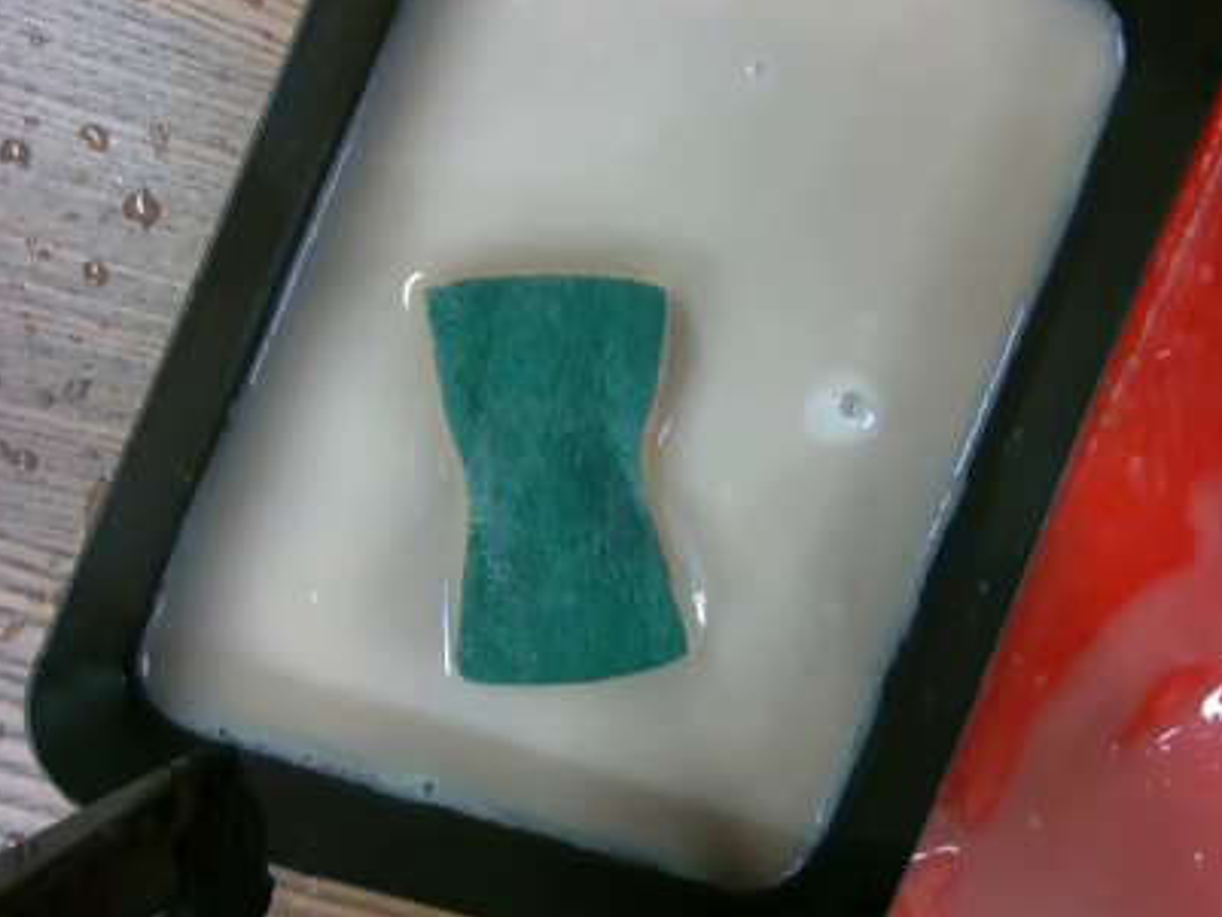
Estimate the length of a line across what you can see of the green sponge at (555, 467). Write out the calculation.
Physical size ≈ 9.5 cm
Edges: (544, 276), (569, 684)
Size in the image = sqrt((569 - 544)^2 + (684 - 276)^2) = 409 px
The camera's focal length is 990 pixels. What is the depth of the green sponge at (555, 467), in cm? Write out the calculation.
Depth = focal length * physical size / size in the image = 990 * 9.5 / 409 = 23.0 cm
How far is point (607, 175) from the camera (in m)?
0.238
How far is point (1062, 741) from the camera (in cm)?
27.8
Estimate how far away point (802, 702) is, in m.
0.258
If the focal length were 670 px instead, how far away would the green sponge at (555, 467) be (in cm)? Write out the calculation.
Depth = focal length * physical size / size in the image = 670 * 9.5 / 409 = 15.6 cm
